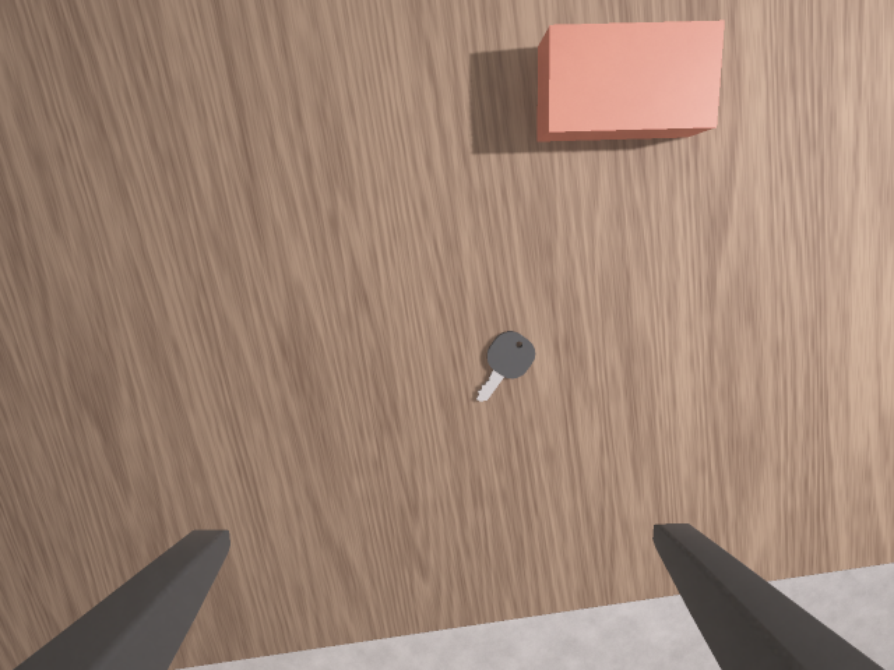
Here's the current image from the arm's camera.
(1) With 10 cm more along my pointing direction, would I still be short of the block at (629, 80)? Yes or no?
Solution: yes
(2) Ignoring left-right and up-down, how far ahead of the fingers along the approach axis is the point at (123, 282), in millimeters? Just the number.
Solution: 213
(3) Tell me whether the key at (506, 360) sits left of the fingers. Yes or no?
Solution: no
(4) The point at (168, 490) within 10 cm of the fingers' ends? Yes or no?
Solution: no
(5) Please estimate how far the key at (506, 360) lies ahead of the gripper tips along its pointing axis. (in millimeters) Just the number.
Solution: 210
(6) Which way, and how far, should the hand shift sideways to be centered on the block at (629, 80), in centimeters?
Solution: 9.2 to the right
